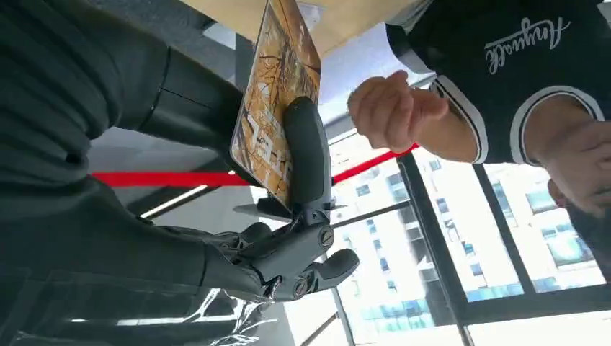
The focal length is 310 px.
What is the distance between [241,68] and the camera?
1.52 metres

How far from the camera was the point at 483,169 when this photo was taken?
2892mm

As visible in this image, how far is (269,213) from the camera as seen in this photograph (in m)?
1.26

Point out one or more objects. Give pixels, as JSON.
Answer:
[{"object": "card", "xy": [277, 108]}]
